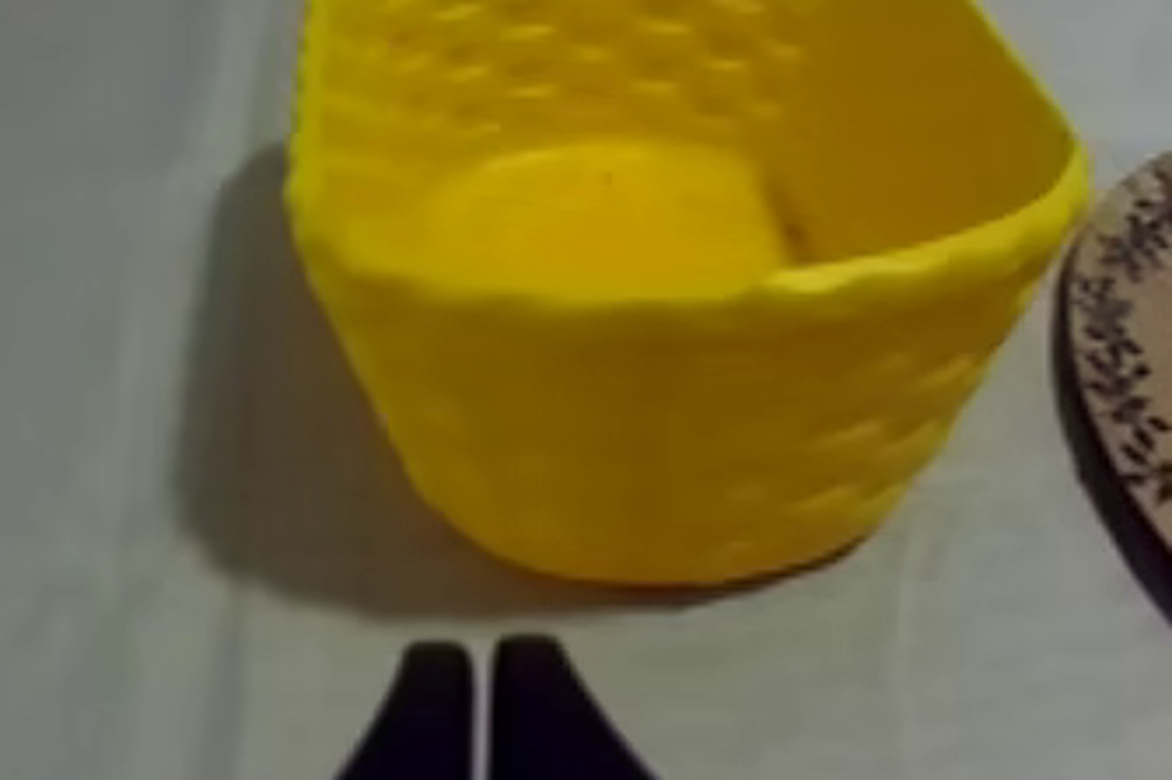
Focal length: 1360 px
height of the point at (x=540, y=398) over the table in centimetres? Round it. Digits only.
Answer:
8
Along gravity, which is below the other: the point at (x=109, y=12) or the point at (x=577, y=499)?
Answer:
point at (x=109, y=12)
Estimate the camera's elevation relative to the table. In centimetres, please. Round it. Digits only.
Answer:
28
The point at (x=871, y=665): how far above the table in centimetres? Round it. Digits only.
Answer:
0
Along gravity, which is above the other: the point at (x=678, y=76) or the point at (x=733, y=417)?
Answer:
point at (x=733, y=417)
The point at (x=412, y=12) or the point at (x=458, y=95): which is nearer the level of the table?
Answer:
point at (x=458, y=95)
